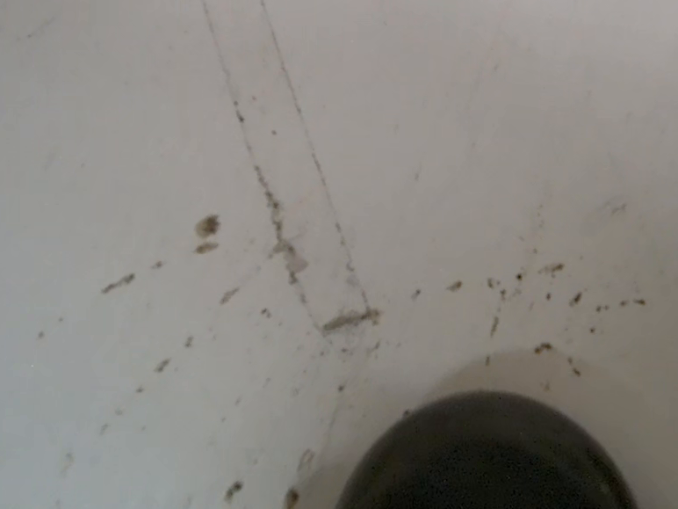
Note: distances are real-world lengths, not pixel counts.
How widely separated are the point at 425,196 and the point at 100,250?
0.212 ft

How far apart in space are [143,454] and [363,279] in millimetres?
49

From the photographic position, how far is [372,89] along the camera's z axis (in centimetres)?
12.0

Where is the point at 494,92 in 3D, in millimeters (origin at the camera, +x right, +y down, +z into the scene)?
(31, -30, 112)

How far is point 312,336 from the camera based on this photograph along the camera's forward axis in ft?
0.376

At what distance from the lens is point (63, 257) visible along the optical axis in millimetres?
131

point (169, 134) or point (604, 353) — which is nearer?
point (604, 353)

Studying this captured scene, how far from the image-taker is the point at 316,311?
0.115m

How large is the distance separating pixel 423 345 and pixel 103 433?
6.1cm

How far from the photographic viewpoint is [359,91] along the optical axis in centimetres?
12.0

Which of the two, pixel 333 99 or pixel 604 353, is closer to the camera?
pixel 604 353

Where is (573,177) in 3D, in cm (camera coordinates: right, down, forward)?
(4.5, -1.4, 10.5)

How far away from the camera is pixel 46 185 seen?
135mm

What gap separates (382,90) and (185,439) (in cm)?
7.2

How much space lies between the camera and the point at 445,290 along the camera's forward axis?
109mm

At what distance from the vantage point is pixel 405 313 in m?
0.110

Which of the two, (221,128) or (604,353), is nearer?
(604,353)

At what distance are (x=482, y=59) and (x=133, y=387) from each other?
8.9 cm

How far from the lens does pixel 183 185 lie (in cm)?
12.7

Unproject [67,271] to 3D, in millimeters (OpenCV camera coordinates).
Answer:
(-50, 3, 131)

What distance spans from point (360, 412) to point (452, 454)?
2.7 cm
